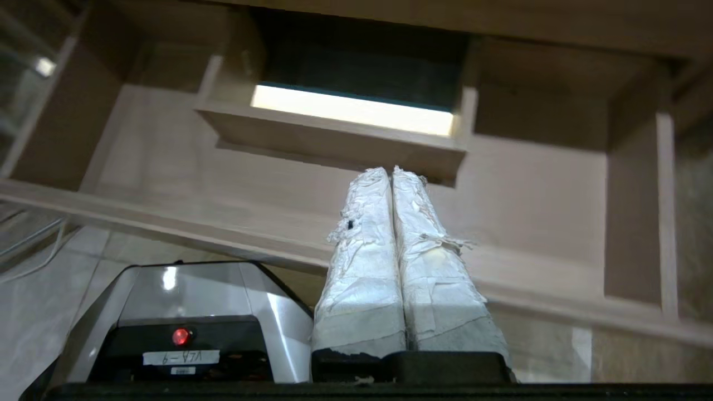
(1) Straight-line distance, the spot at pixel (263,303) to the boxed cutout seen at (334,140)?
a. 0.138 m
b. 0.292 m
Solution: b
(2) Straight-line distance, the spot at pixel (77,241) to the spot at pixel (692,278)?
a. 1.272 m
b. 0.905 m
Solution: a
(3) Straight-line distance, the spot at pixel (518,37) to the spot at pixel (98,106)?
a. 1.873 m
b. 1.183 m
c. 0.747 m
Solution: c
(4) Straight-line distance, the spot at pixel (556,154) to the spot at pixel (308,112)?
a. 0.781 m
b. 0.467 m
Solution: b
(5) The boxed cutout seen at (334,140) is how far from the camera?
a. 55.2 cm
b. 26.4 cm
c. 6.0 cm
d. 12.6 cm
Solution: a
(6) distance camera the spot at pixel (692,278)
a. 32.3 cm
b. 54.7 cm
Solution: b
